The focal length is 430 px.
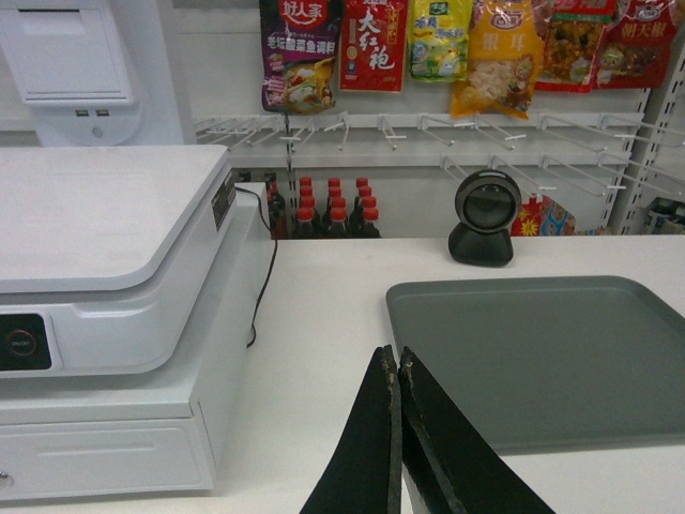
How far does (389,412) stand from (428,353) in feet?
1.358

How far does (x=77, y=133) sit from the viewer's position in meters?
0.530

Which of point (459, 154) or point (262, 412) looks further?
point (459, 154)

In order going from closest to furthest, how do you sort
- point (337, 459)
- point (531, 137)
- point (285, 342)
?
1. point (337, 459)
2. point (285, 342)
3. point (531, 137)

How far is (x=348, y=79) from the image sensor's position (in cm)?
97.2

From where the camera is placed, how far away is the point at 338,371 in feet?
1.505

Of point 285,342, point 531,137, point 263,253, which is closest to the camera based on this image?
point 285,342

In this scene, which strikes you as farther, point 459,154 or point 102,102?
point 459,154

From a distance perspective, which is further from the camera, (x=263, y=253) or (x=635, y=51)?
(x=635, y=51)

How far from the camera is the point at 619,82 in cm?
100.8

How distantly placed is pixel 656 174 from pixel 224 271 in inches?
46.92

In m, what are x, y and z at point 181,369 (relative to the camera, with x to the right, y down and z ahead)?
(-0.119, 0.071, 0.299)

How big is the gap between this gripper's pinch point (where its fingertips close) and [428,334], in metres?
0.419

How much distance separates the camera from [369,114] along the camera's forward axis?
103.6cm

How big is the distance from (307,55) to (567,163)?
0.709 meters

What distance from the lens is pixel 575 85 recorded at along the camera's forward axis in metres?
1.003

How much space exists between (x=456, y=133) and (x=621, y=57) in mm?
388

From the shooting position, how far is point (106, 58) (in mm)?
478

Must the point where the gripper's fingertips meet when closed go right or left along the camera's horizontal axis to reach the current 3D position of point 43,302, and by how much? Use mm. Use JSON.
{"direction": "left", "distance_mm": 189}

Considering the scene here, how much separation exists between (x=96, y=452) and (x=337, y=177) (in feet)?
2.964

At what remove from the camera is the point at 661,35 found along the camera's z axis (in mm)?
943

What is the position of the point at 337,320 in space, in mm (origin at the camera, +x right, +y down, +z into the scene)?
(-20, 65, 535)

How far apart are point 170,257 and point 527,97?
94.8 centimetres

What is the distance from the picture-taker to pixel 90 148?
1.609 feet

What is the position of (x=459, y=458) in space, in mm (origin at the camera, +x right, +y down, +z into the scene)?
(16, 30, 67)

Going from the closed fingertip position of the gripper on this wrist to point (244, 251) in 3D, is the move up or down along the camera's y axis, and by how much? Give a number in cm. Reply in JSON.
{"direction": "up", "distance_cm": 4.1}

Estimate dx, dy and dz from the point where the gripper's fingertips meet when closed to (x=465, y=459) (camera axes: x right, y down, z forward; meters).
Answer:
(0.009, 0.007, -0.033)
